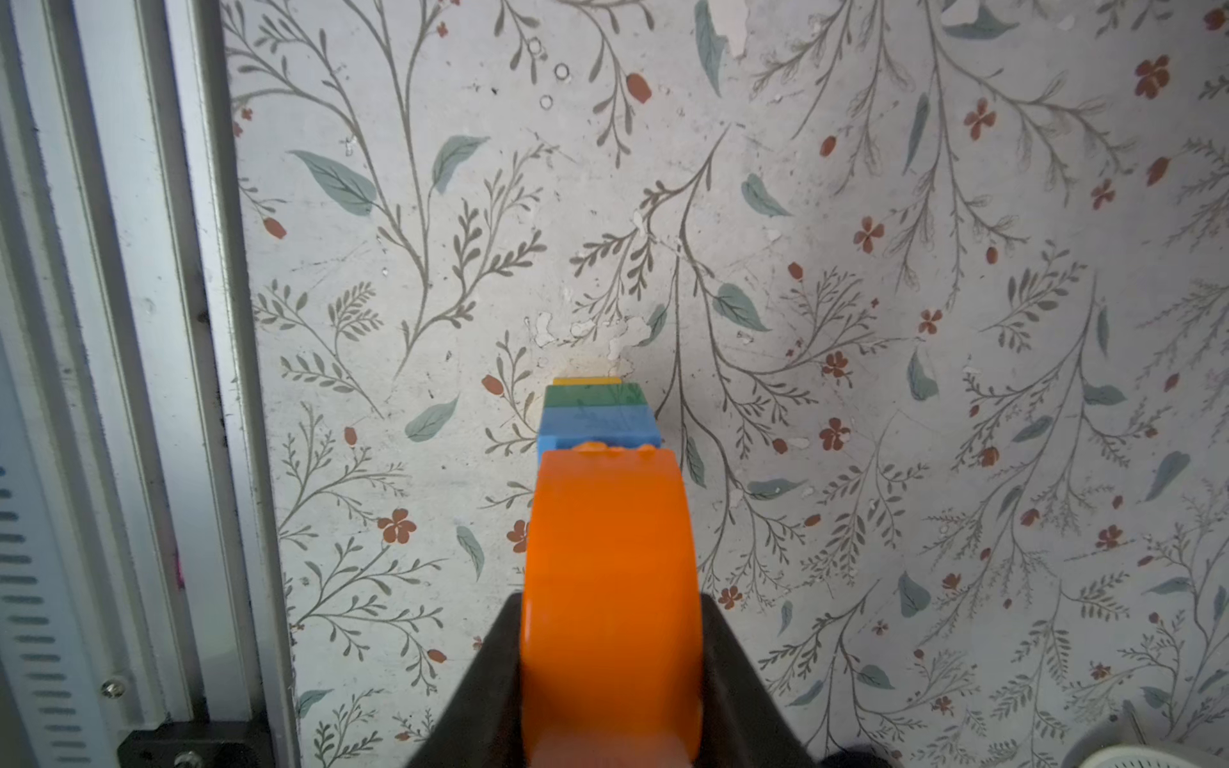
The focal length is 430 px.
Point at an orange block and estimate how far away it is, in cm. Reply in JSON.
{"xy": [612, 644], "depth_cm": 7.6}
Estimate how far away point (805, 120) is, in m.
0.182
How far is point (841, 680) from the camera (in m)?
0.276
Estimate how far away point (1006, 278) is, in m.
0.210
